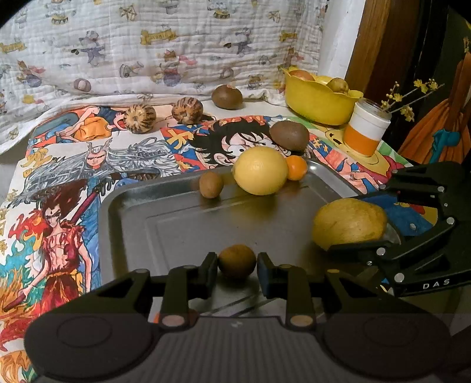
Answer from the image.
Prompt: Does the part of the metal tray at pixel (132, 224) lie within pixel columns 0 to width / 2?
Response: yes

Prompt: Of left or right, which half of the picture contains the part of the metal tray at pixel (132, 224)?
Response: left

